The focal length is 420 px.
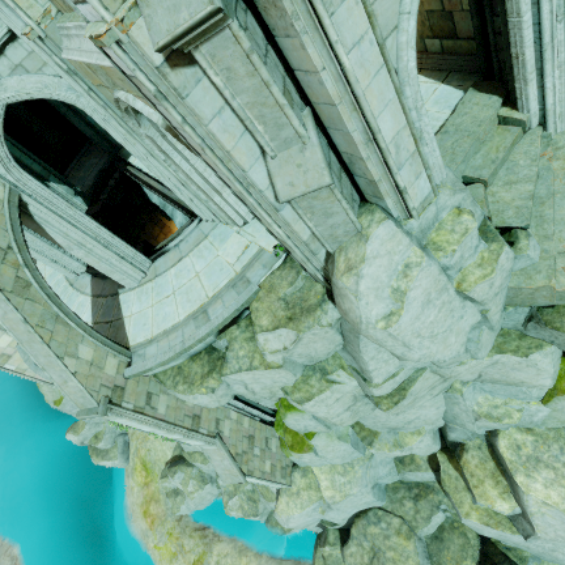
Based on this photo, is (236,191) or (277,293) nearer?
(236,191)

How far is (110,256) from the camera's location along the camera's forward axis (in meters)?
11.5

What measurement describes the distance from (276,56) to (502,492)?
43.0 feet

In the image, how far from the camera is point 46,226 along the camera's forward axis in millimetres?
10061

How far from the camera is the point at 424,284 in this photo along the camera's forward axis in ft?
22.6

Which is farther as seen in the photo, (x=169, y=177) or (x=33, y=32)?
(x=169, y=177)

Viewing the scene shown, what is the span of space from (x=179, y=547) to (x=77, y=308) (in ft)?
57.7

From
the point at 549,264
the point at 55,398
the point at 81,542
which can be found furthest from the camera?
the point at 81,542

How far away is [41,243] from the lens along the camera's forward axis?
13099 millimetres

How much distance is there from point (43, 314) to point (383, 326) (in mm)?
7473

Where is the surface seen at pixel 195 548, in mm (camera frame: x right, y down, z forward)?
(-4988, 14959, 23297)

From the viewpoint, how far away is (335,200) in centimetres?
621

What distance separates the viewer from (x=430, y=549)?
15469 millimetres

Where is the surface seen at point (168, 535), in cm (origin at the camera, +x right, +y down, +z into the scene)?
(-689, 1503, 2443)

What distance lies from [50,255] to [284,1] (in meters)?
12.5

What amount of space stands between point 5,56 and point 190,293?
6.58 metres

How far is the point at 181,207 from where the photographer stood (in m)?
13.8

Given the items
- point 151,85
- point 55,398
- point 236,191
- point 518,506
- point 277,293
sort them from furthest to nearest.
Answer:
point 55,398
point 518,506
point 277,293
point 236,191
point 151,85

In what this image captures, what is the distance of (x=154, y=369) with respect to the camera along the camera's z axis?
1063 centimetres

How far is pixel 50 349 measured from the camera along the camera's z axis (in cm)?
908

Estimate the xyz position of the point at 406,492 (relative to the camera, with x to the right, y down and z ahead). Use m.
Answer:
(4.54, 7.87, 16.39)

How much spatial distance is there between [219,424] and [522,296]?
9.87 m

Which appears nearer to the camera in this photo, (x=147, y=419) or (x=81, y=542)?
(x=147, y=419)
